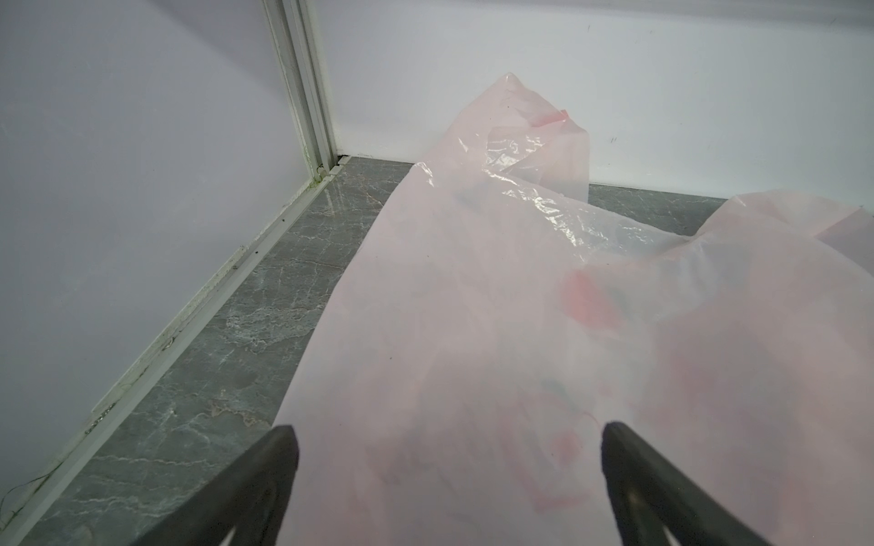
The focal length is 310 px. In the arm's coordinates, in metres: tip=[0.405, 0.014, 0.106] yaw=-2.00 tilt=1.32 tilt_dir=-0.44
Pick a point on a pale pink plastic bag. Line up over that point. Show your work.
Pale pink plastic bag: pixel (523, 319)
Going straight down, the gripper lands at: (435, 521)
Error right in the picture ~ 0.070 m
Error up in the picture ~ 0.122 m
Picture right, in the arm's axes = (cos(yaw), sin(yaw)) = (cos(-2.00), sin(-2.00)) = (-0.416, -0.909)
Picture up, in the arm's axes = (-sin(yaw), cos(yaw)) = (0.909, -0.416)
Move = error right * picture right + error up * picture up = 0.070 * (-0.416, -0.909) + 0.122 * (0.909, -0.416) = (0.082, -0.114) m
Target = tip + move = (0.405, 0.014) + (0.082, -0.114) = (0.487, -0.100) m
Distance to move = sqrt(0.082**2 + (-0.114)**2) = 0.140 m
Already lined up (within 0.02 m)? 0.140 >= 0.02, so no
